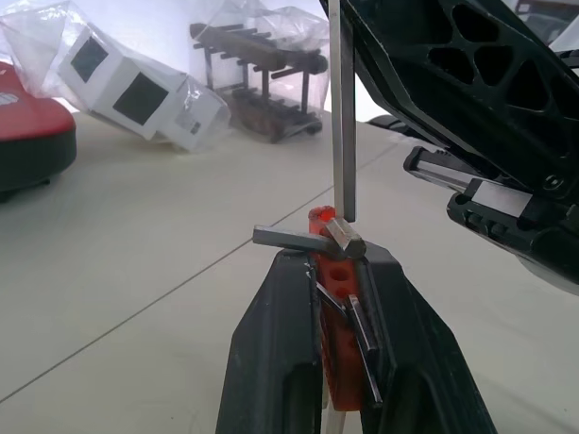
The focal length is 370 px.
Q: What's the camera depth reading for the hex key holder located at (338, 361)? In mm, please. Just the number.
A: 67
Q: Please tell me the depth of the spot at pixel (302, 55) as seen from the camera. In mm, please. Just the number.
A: 498
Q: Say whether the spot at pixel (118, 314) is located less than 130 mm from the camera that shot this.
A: nope
